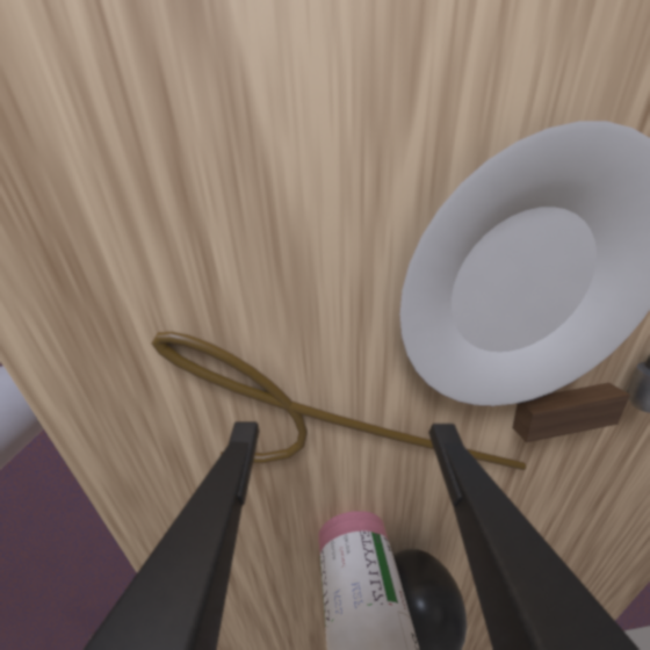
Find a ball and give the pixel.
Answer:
(432, 600)

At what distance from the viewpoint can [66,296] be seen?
130 mm

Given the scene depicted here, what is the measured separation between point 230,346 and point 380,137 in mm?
122

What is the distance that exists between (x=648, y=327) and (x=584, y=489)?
162mm

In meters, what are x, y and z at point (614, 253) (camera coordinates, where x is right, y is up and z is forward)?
(0.150, 0.037, 0.143)

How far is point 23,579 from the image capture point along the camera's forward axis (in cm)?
158.7

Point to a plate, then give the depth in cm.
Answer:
[533, 266], 14.5 cm

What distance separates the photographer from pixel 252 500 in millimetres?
204

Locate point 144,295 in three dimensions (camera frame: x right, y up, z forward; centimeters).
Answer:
(-8.7, 1.4, 13.3)

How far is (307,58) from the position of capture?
0.10 m

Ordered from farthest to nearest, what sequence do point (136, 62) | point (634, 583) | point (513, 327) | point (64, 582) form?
point (64, 582), point (634, 583), point (513, 327), point (136, 62)

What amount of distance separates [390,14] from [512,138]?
0.229 ft

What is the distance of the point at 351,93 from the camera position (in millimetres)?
109

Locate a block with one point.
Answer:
(569, 412)

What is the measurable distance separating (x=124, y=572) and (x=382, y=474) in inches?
92.97

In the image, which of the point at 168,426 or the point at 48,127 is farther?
the point at 168,426

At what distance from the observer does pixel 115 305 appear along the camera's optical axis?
0.439ft

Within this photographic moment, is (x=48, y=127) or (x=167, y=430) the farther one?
(x=167, y=430)

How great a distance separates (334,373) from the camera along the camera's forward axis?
16.4 centimetres

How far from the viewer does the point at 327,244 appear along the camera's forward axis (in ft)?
0.43
